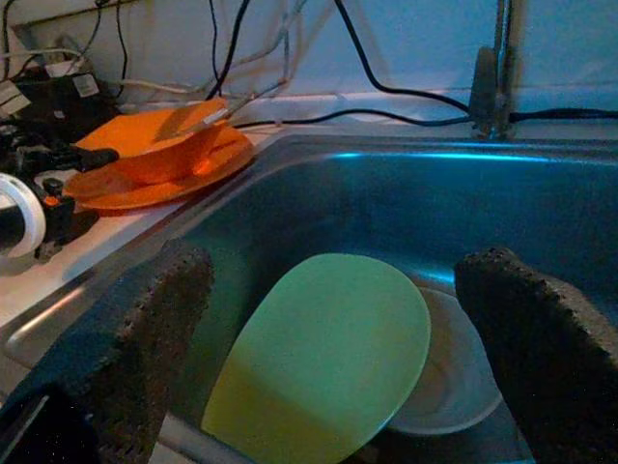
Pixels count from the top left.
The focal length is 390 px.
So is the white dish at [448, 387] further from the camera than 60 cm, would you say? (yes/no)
No
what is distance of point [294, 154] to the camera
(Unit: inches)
Approximately 18.7 in
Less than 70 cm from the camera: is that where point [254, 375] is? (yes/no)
Yes
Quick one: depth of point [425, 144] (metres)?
Approximately 0.429 m
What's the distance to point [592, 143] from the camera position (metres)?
Approximately 0.357 m
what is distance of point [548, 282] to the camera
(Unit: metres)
Approximately 0.073 m
